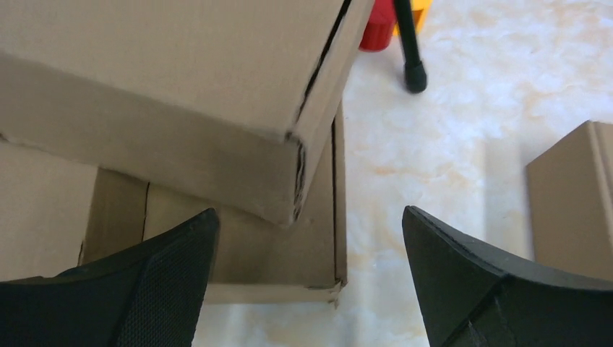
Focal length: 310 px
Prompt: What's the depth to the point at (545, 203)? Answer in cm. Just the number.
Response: 20.8

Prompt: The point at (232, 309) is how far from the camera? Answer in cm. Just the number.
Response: 19.3

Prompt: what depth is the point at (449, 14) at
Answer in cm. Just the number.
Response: 31.8

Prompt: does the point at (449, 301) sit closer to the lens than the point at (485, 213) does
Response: Yes

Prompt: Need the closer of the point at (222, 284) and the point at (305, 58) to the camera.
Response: point at (305, 58)

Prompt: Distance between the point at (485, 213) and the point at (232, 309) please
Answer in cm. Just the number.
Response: 18.5

